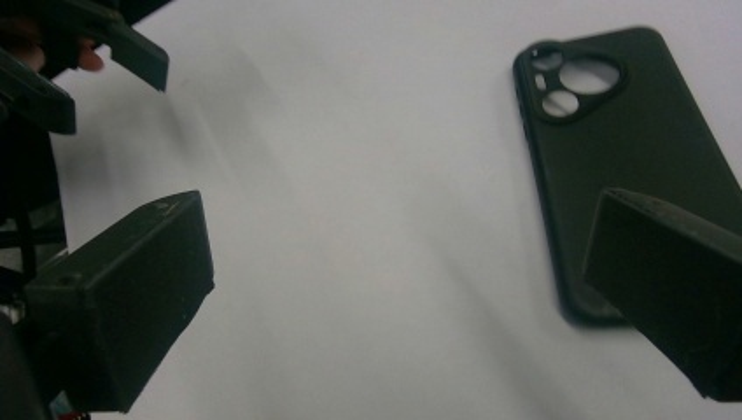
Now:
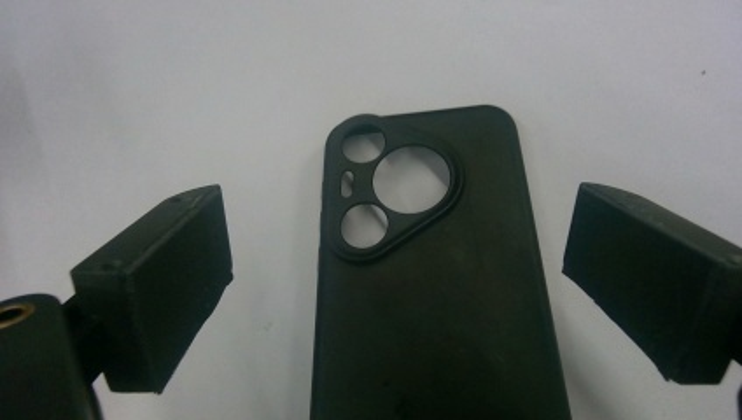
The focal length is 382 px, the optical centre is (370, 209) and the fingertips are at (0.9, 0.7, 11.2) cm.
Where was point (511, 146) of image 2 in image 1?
[662, 50]
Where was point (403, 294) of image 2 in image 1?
[598, 139]
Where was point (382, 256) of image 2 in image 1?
[576, 119]
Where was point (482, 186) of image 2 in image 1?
[644, 74]
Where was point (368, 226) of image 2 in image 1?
[562, 104]
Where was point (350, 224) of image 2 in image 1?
[548, 104]
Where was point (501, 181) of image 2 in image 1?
[659, 70]
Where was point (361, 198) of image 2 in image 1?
[553, 89]
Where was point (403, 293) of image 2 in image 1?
[598, 138]
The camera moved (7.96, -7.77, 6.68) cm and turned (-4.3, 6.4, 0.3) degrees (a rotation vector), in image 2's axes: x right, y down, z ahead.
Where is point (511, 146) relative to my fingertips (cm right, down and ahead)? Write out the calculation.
In image 1: (662, 50)
Lens distortion: small
Corrected for the turn = (662, 50) rotated by (4.3, -6.4, -0.3) degrees = (607, 27)
Parallax in y = 27 - 146 = -119 px
Pixels from centre = 27 - 209 = -182 px
Depth = (focal length × move down - pixels from centre × move ahead) / parallax = (382 × (-7.77) - (-182) × 6.68) / (-119) = (-2968.14 - (-1215.76)) / (-119) = -1752.38 / (-119) = 14.7 cm
Right of the camera = (x - centre x) × depth / focal length = (511 - 370) × 14.7 / 382 = 5.4 cm
Down from the camera = (y - centre y) × depth / focal length = (146 - 209) × 14.7 / 382 = -2.4 cm
Offset = (right, down, depth) - fingertips = (5.4, -2.4, 14.7) - (0.9, 0.7, 11.2) = (4.5, -3.1, 3.5) cm
Would the fingertips close on that exact spot? no
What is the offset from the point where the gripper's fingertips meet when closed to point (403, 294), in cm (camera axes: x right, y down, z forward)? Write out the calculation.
In image 1: (598, 139)
Lens distortion: small
Corrected for the turn = (598, 139) rotated by (4.3, -6.4, -0.3) degrees = (546, 113)
Parallax in y = 113 - 294 = -181 px
Pixels from centre = 113 - 209 = -96 px
Depth = (focal length × move down - pixels from centre × move ahead) / parallax = (382 × (-7.77) - (-96) × 6.68) / (-181) = (-2968.14 - (-641.28)) / (-181) = -2326.86 / (-181) = 12.9 cm
Right of the camera = (x - centre x) × depth / focal length = (403 - 370) × 12.9 / 382 = 1.1 cm
Down from the camera = (y - centre y) × depth / focal length = (294 - 209) × 12.9 / 382 = 2.9 cm
Offset = (right, down, depth) - fingertips = (1.1, 2.9, 12.9) - (0.9, 0.7, 11.2) = (0.2, 2.2, 1.7) cm
Would the fingertips close on that exact spot? no
